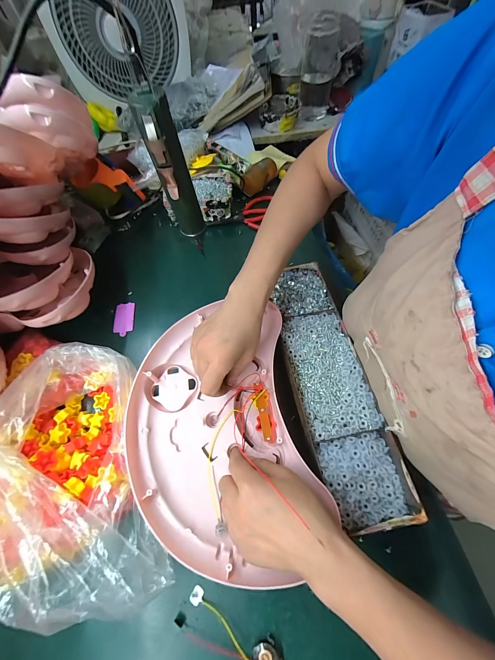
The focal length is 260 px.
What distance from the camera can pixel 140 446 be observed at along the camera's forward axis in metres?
0.328

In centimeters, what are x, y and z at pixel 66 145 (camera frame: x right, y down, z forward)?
(-29.5, -30.0, 42.5)

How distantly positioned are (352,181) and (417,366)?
8.22 inches

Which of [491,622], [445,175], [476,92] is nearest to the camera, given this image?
[476,92]

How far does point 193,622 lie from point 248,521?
16.3 centimetres

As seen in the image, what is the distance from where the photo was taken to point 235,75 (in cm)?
68.3

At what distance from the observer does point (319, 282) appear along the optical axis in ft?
1.448

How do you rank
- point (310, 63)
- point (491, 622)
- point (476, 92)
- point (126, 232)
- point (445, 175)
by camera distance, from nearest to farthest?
1. point (476, 92)
2. point (445, 175)
3. point (491, 622)
4. point (126, 232)
5. point (310, 63)

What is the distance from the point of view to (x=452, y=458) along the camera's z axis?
20.5 centimetres

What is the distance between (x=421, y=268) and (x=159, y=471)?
13.90 inches

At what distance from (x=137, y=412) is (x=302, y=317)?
10.77 inches

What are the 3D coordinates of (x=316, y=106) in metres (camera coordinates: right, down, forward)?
(0.196, -0.636, 0.741)

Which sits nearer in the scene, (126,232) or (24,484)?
(24,484)

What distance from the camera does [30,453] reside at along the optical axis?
1.104 ft

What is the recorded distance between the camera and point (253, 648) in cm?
27.3

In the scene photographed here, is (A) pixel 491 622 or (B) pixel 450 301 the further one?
(A) pixel 491 622

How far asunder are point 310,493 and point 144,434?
211 millimetres

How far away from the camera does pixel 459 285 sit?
0.185 m

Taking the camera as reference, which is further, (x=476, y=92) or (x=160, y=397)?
(x=160, y=397)

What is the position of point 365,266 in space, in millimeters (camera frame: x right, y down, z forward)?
(497, -265, 1095)

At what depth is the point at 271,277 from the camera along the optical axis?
12.84 inches

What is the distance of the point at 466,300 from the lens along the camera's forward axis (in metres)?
0.180

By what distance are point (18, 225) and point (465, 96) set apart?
0.507m
